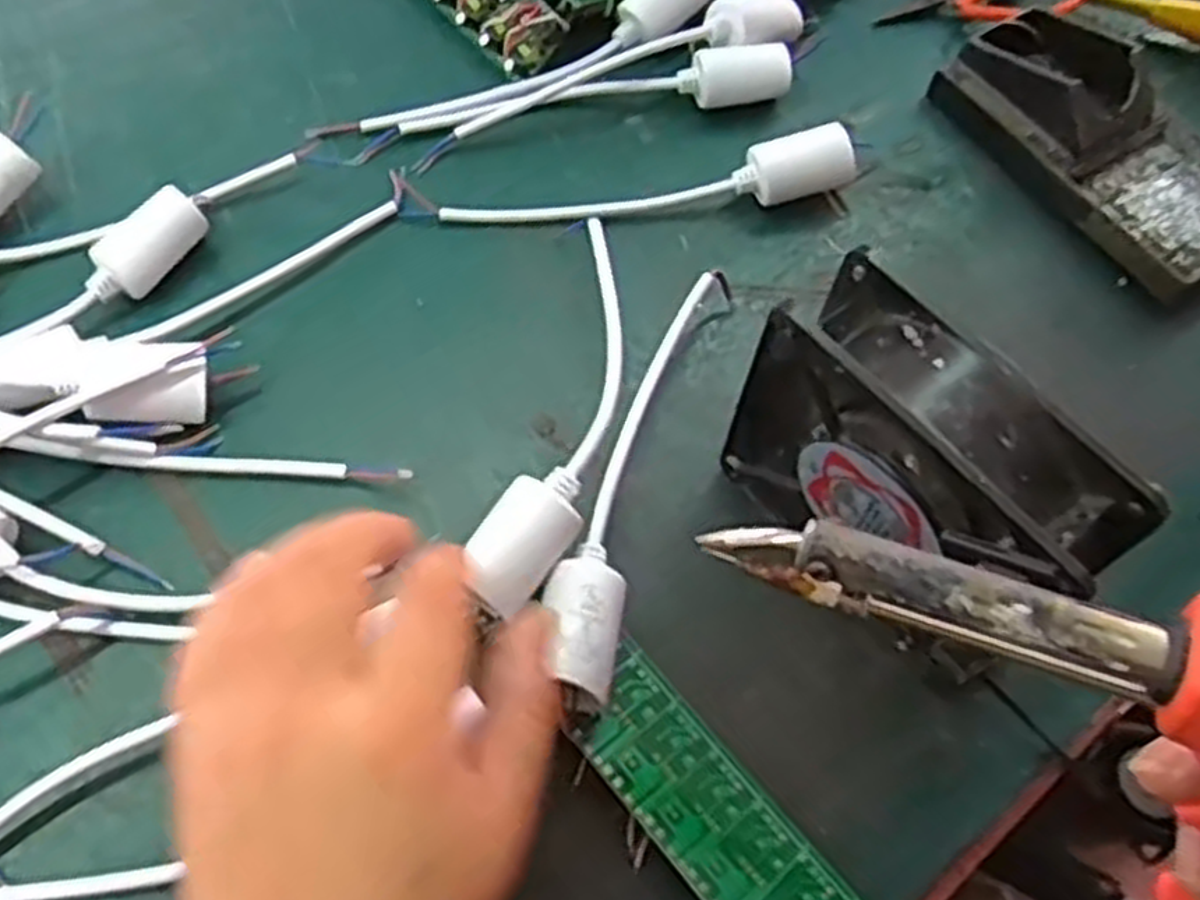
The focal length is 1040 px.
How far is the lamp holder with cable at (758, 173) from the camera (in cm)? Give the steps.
Endpoints: (413, 215), (858, 155)
Actual span ~ 20.3 cm
Apparent span = sqrt((858 - 413)**2 + (215 - 155)**2) = 449 px
Depth = focal length * actual span / apparent span = 1040 * 20.3 / 449 = 47.0 cm
